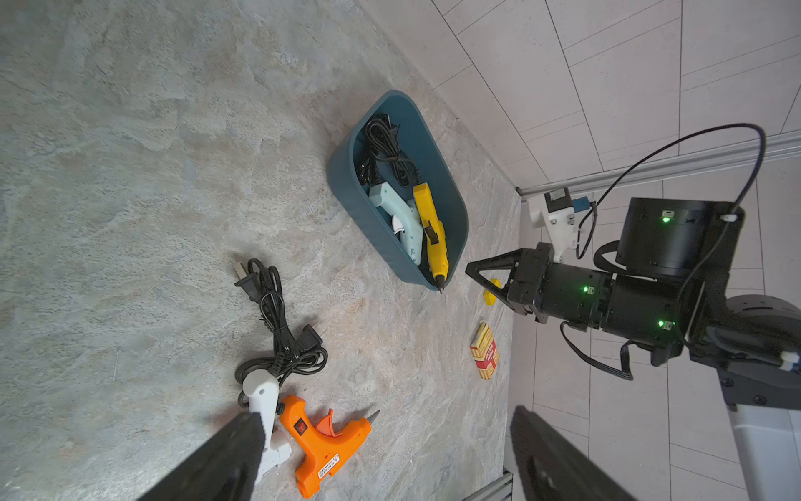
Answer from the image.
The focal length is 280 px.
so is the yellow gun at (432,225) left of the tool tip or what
No
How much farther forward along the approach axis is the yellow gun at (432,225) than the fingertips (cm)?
Around 36.1 cm forward.
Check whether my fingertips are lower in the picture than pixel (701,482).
No.
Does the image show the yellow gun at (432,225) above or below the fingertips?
In the image, the yellow gun at (432,225) is above the fingertips.
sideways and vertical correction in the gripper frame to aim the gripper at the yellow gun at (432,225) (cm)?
Move the gripper 6.9 cm right and 6.3 cm down.
